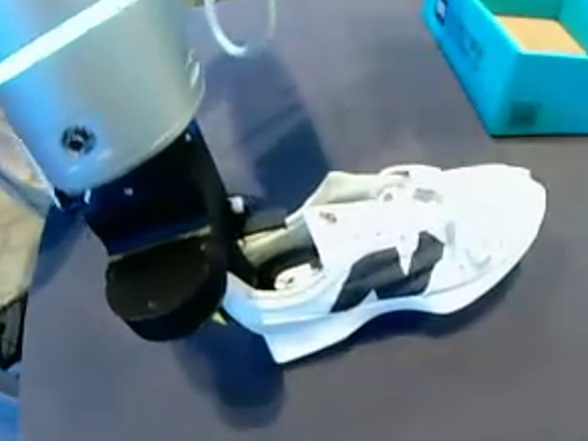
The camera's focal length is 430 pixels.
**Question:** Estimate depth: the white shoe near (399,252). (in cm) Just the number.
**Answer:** 30.3

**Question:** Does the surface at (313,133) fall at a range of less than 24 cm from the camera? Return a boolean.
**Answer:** False

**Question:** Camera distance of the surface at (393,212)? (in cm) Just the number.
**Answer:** 30.5

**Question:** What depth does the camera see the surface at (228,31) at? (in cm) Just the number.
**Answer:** 78.9

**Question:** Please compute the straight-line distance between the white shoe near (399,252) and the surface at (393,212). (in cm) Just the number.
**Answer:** 3.0

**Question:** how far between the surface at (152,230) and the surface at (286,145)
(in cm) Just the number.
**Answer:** 34.2

